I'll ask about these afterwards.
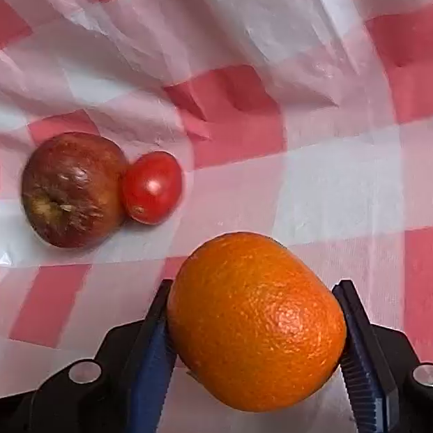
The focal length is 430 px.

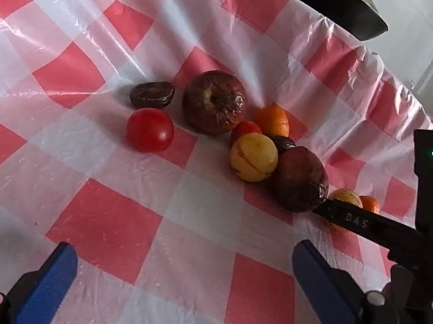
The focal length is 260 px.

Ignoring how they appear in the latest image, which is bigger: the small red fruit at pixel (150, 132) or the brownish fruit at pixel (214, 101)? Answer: The brownish fruit
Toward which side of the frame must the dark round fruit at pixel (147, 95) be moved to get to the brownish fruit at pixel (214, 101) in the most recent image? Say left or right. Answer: Right
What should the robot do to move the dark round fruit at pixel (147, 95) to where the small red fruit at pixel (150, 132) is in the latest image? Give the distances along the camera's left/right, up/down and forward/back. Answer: 0.3 in to the right, 1.7 in down and 1.7 in back
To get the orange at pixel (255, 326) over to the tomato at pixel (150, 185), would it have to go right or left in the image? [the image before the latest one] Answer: Left
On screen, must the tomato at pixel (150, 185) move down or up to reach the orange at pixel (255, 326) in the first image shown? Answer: Down
